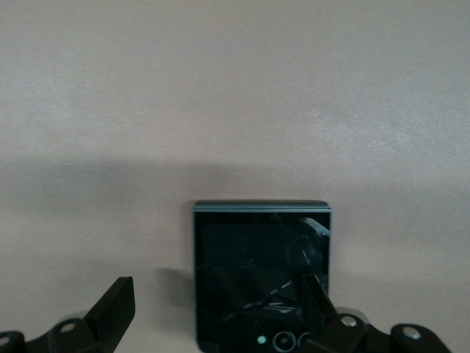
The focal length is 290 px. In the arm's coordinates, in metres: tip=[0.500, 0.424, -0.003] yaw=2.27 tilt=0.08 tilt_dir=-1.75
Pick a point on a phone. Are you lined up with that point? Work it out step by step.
Phone: pixel (261, 276)
Spot straight below the gripper: (218, 281)
Offset right in the picture: about 0.024 m
Offset up in the picture: about 0.010 m
Picture right, in the arm's axes = (cos(yaw), sin(yaw)) = (cos(2.27), sin(2.27)) = (-0.644, 0.765)
Picture up, in the arm's axes = (-sin(yaw), cos(yaw)) = (-0.765, -0.644)
Move = offset right * picture right + offset up * picture up = 0.024 * (-0.644, 0.765) + 0.010 * (-0.765, -0.644) = (-0.023, 0.012) m
New position = tip + move = (0.500, 0.424) + (-0.023, 0.012) = (0.477, 0.436) m
Distance to move = sqrt((-0.023)^2 + 0.012^2) = 0.026 m
Lined up (within 0.02 m)? 0.026 >= 0.02, so no
